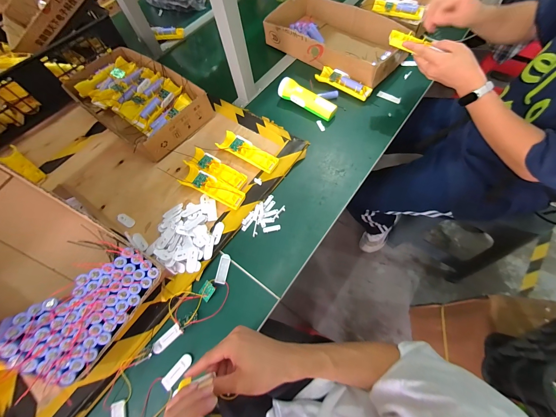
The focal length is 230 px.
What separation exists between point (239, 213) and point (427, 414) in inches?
16.52

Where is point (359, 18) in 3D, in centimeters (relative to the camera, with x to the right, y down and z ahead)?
(26.2, -61.2, 74.9)

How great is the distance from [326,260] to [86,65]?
1205 mm

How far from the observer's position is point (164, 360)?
1.369ft

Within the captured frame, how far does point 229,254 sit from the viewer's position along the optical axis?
1.607 feet

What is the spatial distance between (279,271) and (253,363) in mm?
183

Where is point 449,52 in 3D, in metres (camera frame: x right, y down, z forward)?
(0.356, -0.324, 0.483)

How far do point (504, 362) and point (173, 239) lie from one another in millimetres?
665

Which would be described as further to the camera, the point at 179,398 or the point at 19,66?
the point at 19,66

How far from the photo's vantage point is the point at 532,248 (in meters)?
1.119

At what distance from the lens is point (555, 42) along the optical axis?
51.7cm

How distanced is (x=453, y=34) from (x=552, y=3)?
237mm

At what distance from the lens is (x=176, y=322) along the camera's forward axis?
44.1 cm

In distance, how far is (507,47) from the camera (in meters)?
1.130

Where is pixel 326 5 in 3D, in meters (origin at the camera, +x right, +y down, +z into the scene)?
(0.160, -0.664, 0.762)

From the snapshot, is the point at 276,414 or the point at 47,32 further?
the point at 47,32

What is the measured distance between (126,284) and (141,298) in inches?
1.39

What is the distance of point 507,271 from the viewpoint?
1.102 meters

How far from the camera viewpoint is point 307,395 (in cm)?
47.8

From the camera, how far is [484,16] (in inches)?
20.98

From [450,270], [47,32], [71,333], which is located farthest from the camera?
[450,270]

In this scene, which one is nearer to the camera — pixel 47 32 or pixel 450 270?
pixel 47 32

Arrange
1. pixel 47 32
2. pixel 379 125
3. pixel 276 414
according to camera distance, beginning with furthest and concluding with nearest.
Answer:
pixel 47 32 > pixel 379 125 > pixel 276 414
